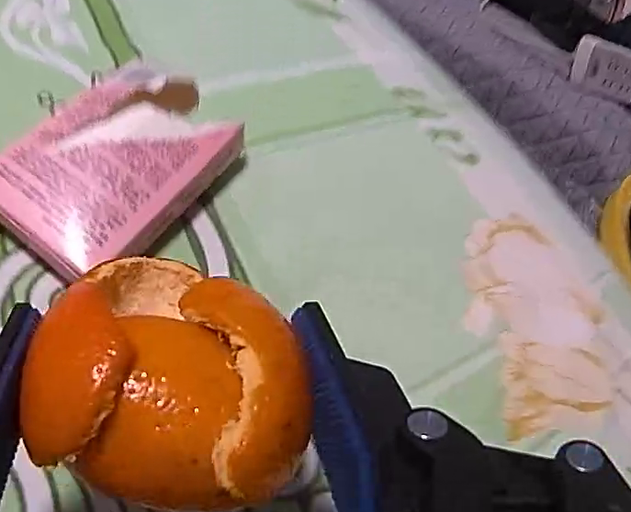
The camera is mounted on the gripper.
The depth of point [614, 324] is 250 millimetres.
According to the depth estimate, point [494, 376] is 211 millimetres from the camera.
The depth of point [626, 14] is 933 millimetres.
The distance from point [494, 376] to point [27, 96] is 244 millimetres.
